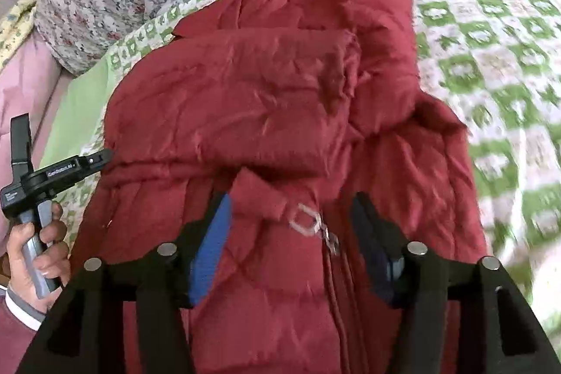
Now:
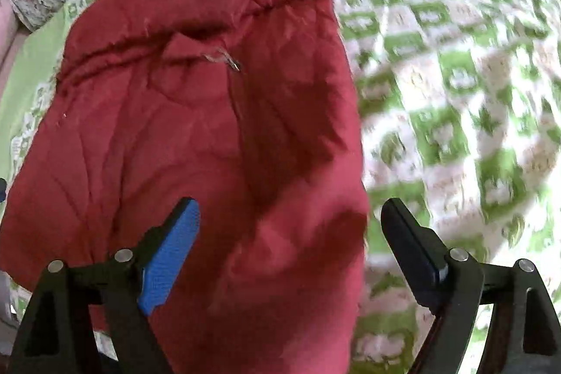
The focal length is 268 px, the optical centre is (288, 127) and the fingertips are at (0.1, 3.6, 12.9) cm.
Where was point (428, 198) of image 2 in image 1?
out of view
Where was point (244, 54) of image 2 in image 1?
[343, 217]
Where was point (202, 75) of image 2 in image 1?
[287, 251]
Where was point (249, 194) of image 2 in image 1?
out of view
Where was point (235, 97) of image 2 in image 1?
[335, 300]
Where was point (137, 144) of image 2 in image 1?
[203, 320]
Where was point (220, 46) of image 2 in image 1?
[308, 201]
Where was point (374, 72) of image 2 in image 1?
[509, 262]
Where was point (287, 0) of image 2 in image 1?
[400, 126]
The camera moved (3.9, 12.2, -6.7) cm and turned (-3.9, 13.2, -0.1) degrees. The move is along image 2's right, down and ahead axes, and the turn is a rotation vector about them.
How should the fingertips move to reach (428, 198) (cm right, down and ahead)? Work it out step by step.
Match in image 1: out of view, so can't triangulate
Estimated depth ≈ 14.4 cm
Right of the camera ≈ 8.6 cm
Down from the camera ≈ 4.4 cm
Offset = (right, down, depth) − fingertips = (8.6, 4.4, 14.4) − (0.1, 3.6, 12.9) = (8.5, 0.8, 1.5) cm
Between the fingers? no
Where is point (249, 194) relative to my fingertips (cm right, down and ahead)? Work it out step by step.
Match in image 1: out of view, so can't triangulate
Estimated depth ≈ 16.3 cm
Right of the camera = (x − centre x) × depth ÷ focal length = (249 − 288) × 16.3 ÷ 268 = -2.4 cm
Down from the camera = (y − centre y) × depth ÷ focal length = (194 − 127) × 16.3 ÷ 268 = 4.1 cm
Offset = (right, down, depth) − fingertips = (-2.4, 4.1, 16.3) − (0.1, 3.6, 12.9) = (-2.5, 0.5, 3.4) cm
Between the fingers? no
